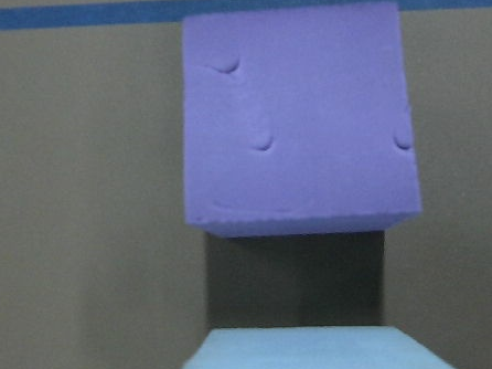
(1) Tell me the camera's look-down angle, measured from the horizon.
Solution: about 79 deg
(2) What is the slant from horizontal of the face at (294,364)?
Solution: about 85 deg
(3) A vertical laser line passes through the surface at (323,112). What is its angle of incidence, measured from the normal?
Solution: about 1 deg
